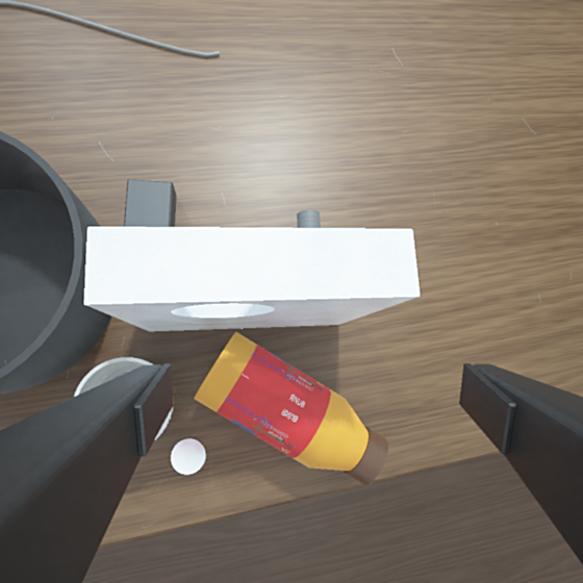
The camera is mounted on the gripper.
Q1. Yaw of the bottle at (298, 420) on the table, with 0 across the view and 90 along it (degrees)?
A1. 31°

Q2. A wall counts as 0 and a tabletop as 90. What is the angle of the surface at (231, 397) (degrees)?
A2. 63°

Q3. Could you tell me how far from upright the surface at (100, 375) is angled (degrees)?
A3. 7°

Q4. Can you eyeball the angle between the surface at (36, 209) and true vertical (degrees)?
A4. 90°

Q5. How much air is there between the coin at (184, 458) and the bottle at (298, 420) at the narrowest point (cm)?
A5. 2.7 centimetres

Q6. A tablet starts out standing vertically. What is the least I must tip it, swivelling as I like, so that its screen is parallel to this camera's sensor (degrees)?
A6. 76°

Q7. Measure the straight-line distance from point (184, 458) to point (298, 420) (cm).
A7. 8.2 centimetres

